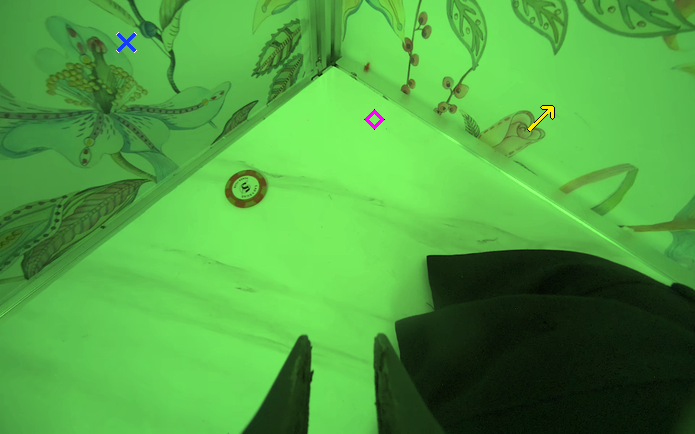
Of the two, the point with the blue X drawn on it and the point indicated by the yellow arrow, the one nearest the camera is the point with the blue X drawn on it.
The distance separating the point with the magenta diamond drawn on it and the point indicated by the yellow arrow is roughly 180 mm.
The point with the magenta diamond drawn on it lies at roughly 292 mm from the camera.
